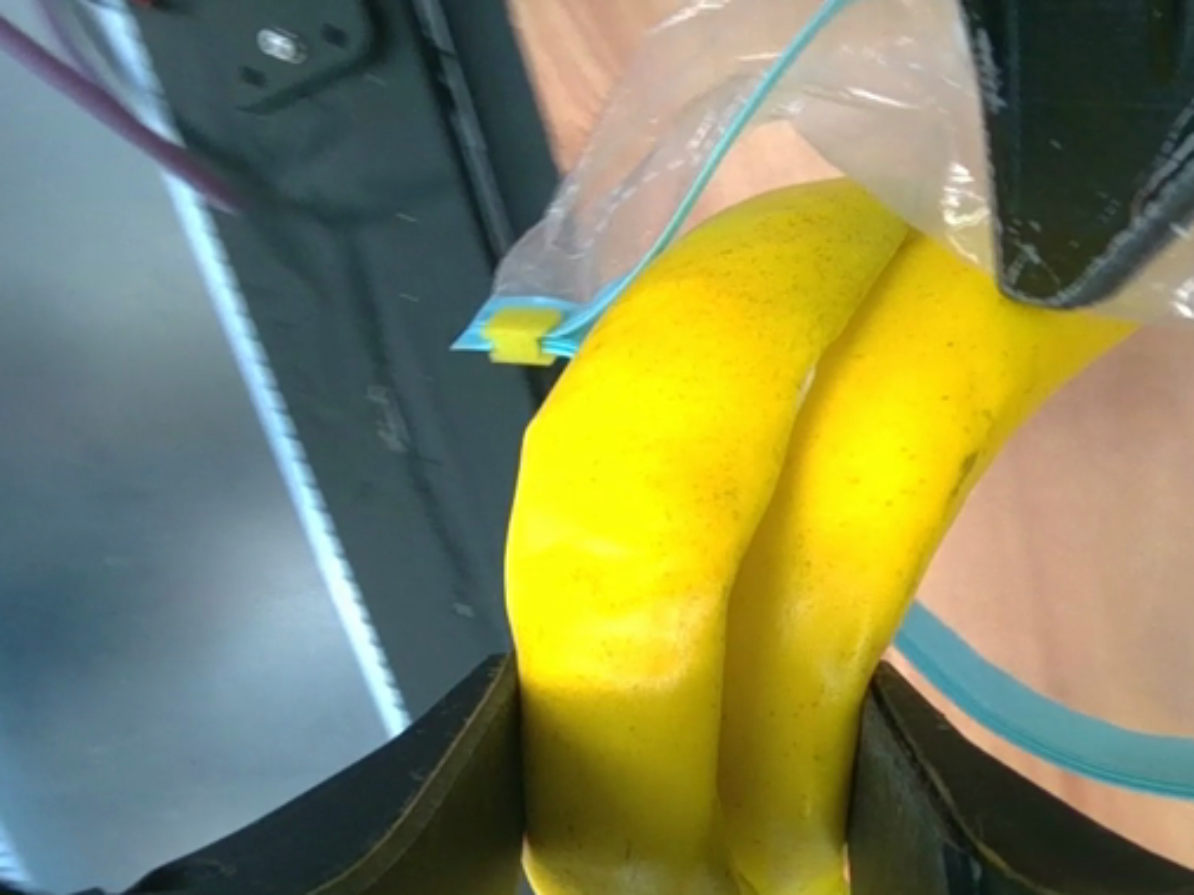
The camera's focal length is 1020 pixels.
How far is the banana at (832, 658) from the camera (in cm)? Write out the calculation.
Actual size: about 8.4 cm
Endpoints: (737, 869), (999, 292)
Size in pixels = sqrt((999 - 737)^2 + (869 - 292)^2) = 634 px
Depth = focal length * actual size / size in pixels = 1020 * 8.4 / 634 = 13.5 cm
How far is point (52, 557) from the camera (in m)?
0.526
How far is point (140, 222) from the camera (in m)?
0.426
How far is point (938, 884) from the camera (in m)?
0.081
